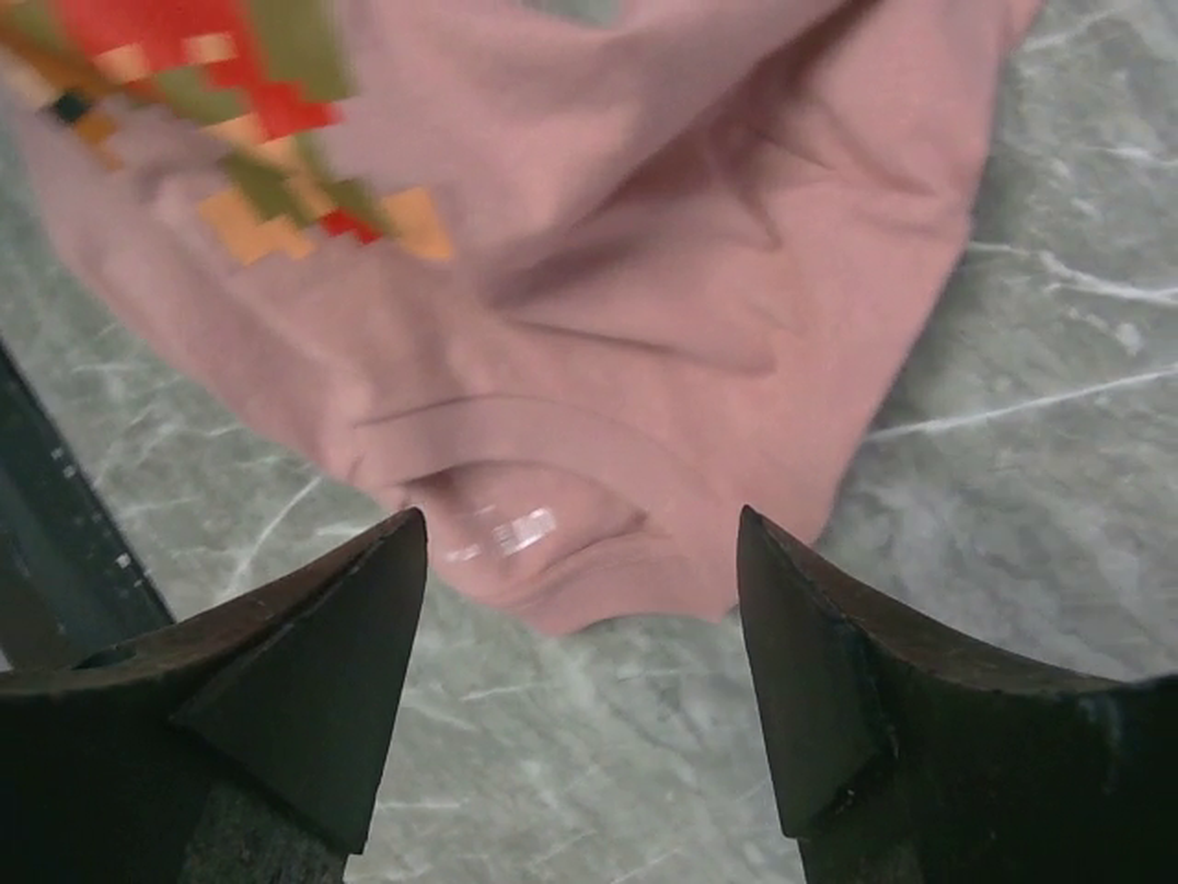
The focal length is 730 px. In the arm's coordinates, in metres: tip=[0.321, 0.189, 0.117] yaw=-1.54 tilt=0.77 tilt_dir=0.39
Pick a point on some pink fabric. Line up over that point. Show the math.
Pink fabric: pixel (705, 201)
Where the gripper would land: (681, 451)
Offset right in the picture ≈ 0.006 m
Offset up in the picture ≈ 0.078 m
Picture right, in the arm's axes = (cos(yaw), sin(yaw)) = (cos(-1.54), sin(-1.54)) = (0.031, -1.000)
Picture up, in the arm's axes = (-sin(yaw), cos(yaw)) = (1.000, 0.031)
Move = offset right × picture right + offset up × picture up = 0.006 × (0.031, -1.000) + 0.078 × (1.000, 0.031) = (0.078, -0.004) m
Goal = tip + move = (0.321, 0.189) + (0.078, -0.004) = (0.399, 0.185) m
Distance to move = √(0.078² + (-0.004)²) = 0.078 m
Already lined up (within 0.02 m)? 0.078 ≥ 0.02, so no
